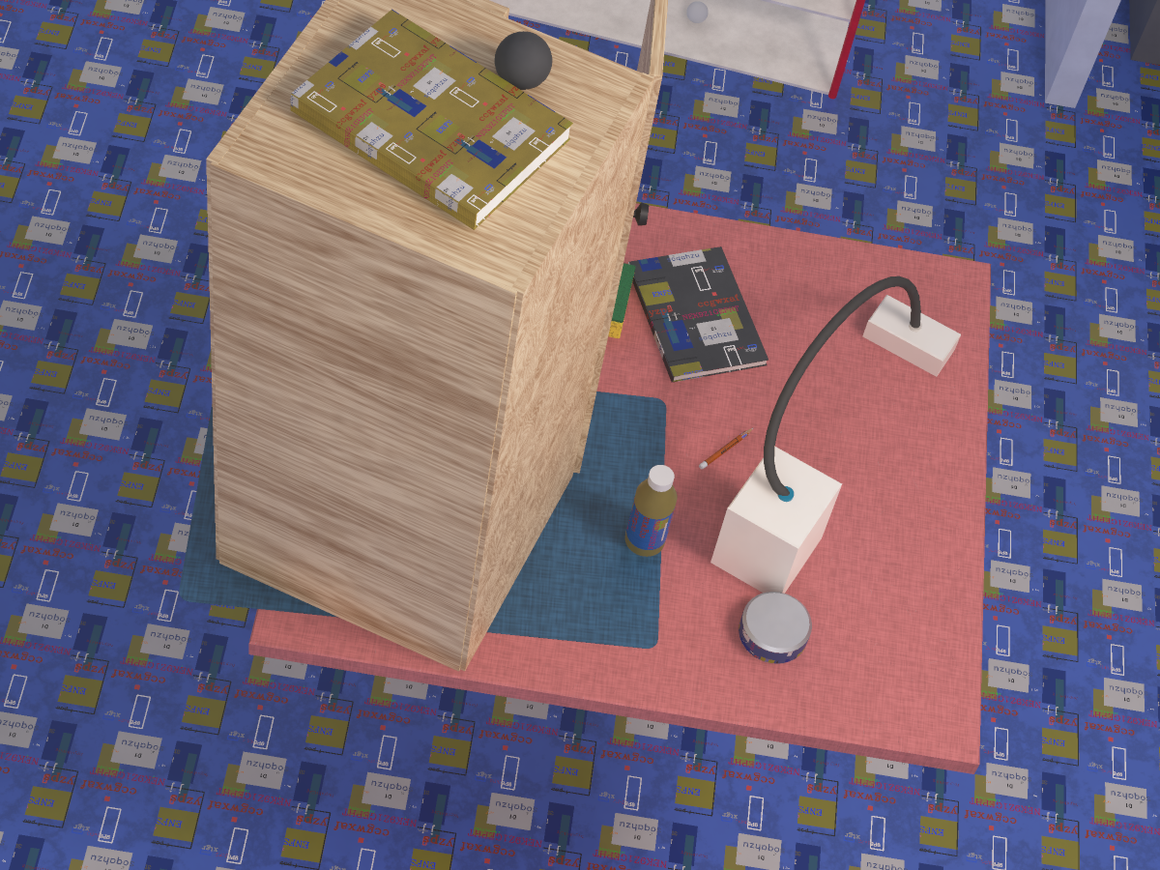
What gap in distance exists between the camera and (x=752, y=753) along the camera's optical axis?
143.69 inches

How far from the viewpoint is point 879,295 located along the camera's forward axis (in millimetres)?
3115

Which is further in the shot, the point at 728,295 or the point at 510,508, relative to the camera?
the point at 728,295

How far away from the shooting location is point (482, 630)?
2.713m

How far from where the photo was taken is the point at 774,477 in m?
2.737

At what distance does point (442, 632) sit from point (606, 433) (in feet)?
1.336

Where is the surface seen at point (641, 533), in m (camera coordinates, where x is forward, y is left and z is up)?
(2.793, -0.075, -0.119)

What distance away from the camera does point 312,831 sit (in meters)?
3.486

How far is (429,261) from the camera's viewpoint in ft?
7.022

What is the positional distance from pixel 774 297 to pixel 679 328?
15.4cm

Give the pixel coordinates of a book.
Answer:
(697, 314)

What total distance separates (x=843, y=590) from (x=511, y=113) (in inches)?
34.97

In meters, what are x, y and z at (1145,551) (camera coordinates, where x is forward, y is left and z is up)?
(3.962, -0.975, -0.201)

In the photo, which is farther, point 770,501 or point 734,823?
point 734,823

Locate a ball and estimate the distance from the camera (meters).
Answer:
[523,60], 2.226 meters

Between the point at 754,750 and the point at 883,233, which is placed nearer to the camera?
the point at 754,750

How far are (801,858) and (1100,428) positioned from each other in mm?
1045

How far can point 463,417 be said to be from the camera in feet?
7.575

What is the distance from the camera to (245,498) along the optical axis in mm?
2614
